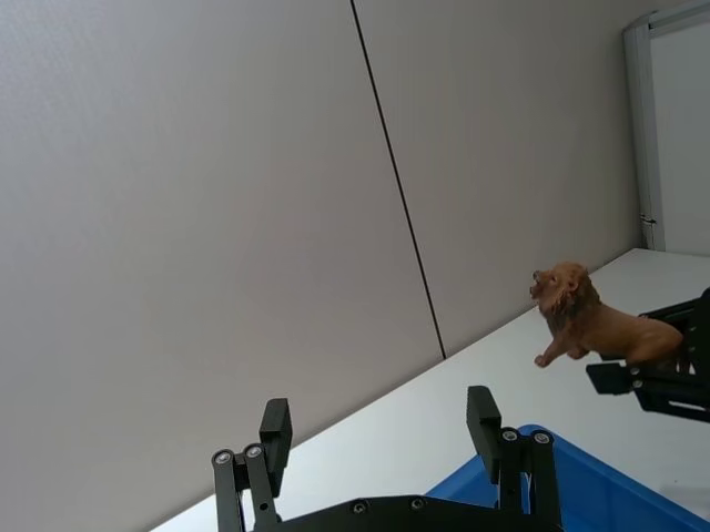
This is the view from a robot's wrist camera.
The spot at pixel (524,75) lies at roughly 60.1 cm from the camera.
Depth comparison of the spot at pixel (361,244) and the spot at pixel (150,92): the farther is the spot at pixel (361,244).
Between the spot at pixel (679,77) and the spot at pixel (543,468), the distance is 69.3 cm.
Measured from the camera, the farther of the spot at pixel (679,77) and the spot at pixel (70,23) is the spot at pixel (679,77).
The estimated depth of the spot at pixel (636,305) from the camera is 60.3 cm.
